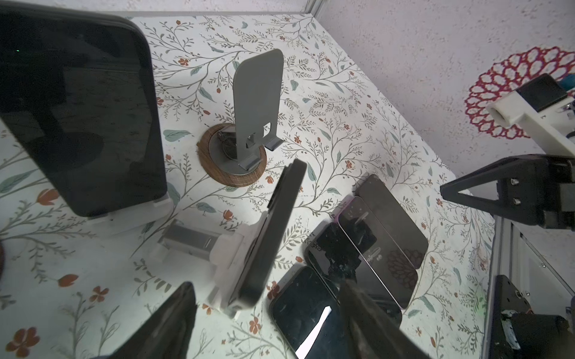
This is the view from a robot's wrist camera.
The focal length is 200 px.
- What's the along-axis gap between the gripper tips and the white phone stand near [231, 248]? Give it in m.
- Along the tool axis, the white phone stand near [231, 248] sits beyond the tool tip by 0.047m.
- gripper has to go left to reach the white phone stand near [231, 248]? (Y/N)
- Y
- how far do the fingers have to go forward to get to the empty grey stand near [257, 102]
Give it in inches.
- Only counting the approach direction, the empty grey stand near [257, 102] is forward of the fingertip plane by 5.3in.
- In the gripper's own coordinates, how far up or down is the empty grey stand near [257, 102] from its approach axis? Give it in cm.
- In the gripper frame, the vertical correction needed to align with the empty grey stand near [257, 102] is 6.2cm up.
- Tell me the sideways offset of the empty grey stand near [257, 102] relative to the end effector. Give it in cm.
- The horizontal offset in the image from the tool tip to the empty grey stand near [257, 102] is 1.0cm to the left.
